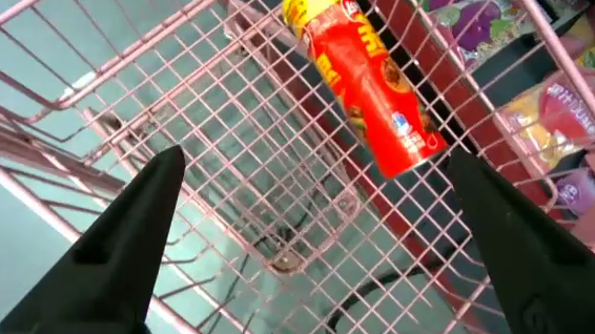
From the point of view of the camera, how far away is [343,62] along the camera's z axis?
301 mm

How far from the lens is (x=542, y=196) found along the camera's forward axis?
18.53 inches

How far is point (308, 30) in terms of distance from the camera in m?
0.310

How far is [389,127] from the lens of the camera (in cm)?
29.6

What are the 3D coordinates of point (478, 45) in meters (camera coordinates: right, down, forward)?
(0.242, -0.162, 0.463)

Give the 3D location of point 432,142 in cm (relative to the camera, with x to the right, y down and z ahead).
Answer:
(11.6, -2.1, 29.6)

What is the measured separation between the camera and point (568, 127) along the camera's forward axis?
18.38 inches

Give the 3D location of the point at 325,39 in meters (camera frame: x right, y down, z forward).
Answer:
(0.024, -0.112, 0.304)

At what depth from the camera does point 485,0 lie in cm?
45.9

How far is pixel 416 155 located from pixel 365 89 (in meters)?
0.072

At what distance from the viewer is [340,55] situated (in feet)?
0.986

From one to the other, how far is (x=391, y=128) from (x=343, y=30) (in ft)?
0.308

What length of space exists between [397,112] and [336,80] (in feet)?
0.200

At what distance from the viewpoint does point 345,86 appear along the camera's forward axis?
0.306 metres

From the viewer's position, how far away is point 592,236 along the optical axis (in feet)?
0.820
